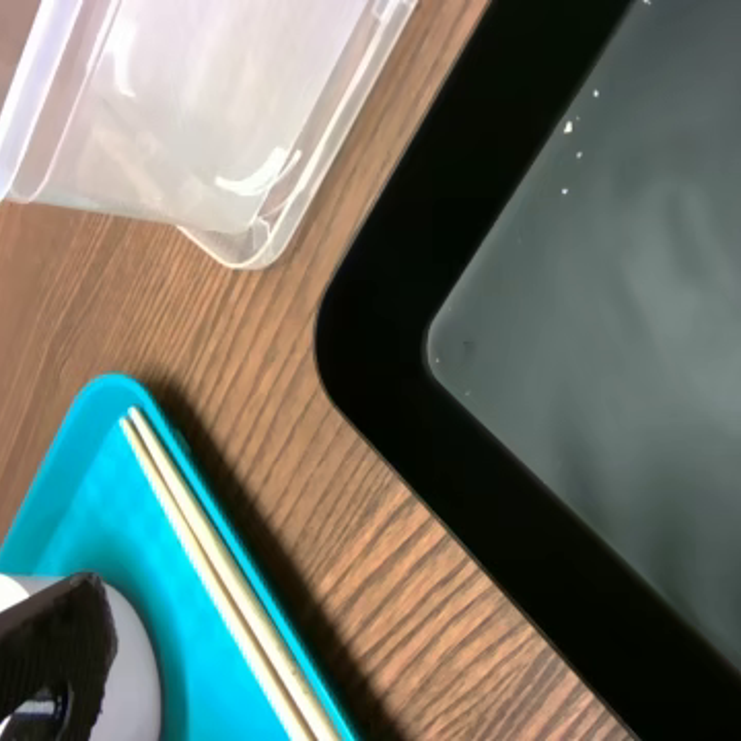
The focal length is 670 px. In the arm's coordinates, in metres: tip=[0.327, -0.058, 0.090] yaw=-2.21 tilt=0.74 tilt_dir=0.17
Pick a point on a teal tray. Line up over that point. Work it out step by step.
Teal tray: pixel (91, 525)
Going straight down, the gripper lands at: (637, 516)
Gap right in the picture ≈ -0.272 m
Gap up in the picture ≈ -0.031 m
Picture right, in the arm's axes = (cos(yaw), sin(yaw)) = (cos(-2.21), sin(-2.21)) = (-0.597, -0.803)
Picture up, in the arm's axes = (-sin(yaw), cos(yaw)) = (0.803, -0.597)
Move = gap right · picture right + gap up · picture up = -0.272 · (-0.597, -0.803) + (-0.031) · (0.803, -0.597) = (0.137, 0.237) m
Goal = tip + move = (0.327, -0.058) + (0.137, 0.237) = (0.464, 0.179) m
Distance to move = √(0.137² + 0.237²) = 0.274 m
Lined up already (within 0.02 m)? 0.274 ≥ 0.02, so no
